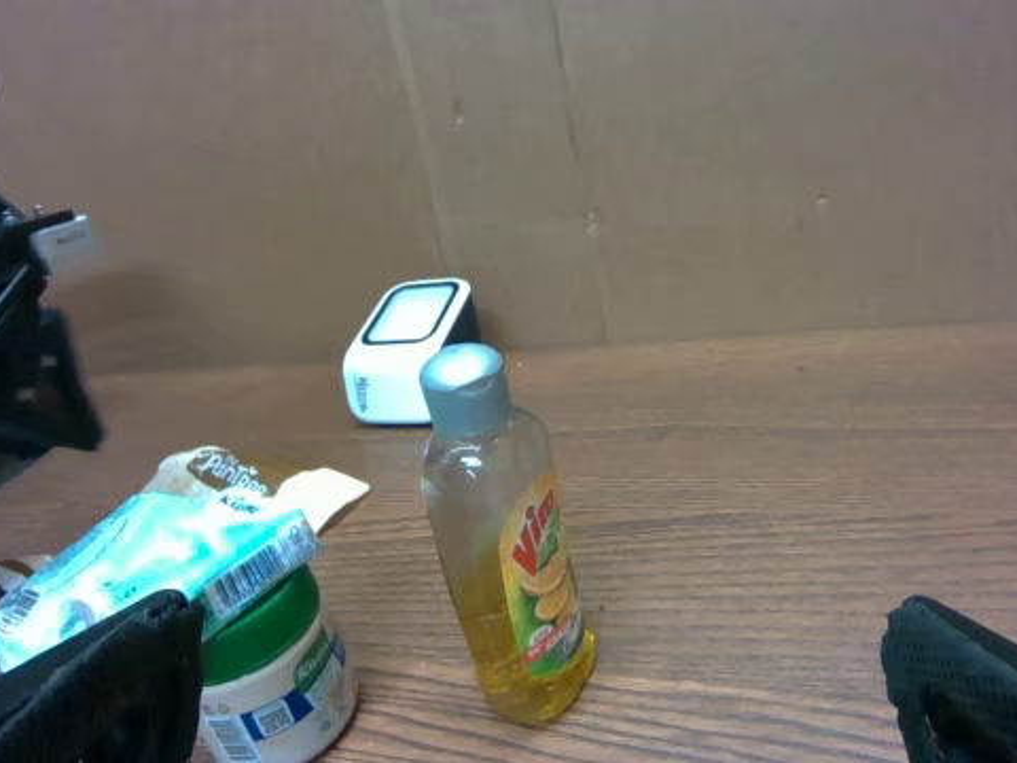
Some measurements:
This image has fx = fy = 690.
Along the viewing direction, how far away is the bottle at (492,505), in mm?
About 254 millimetres

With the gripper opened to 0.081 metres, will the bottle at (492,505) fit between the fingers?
Yes

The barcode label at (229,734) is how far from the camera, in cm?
About 27.7 centimetres

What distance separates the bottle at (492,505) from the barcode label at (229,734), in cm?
About 14.9 centimetres

